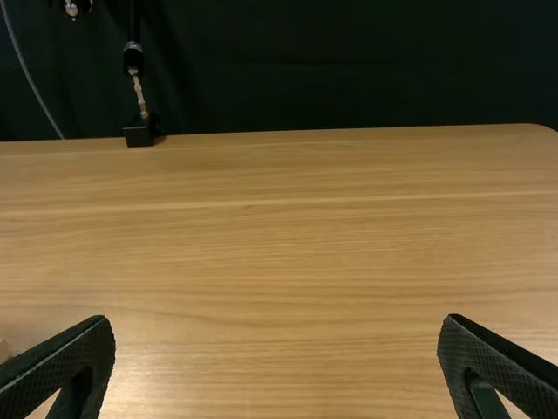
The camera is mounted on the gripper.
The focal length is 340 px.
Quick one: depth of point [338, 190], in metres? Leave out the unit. 0.437
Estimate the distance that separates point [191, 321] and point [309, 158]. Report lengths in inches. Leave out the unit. 12.6
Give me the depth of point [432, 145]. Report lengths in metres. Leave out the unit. 0.545
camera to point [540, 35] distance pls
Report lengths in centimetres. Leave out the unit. 61.1
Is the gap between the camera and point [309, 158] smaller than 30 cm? no
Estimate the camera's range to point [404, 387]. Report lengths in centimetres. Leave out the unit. 22.6
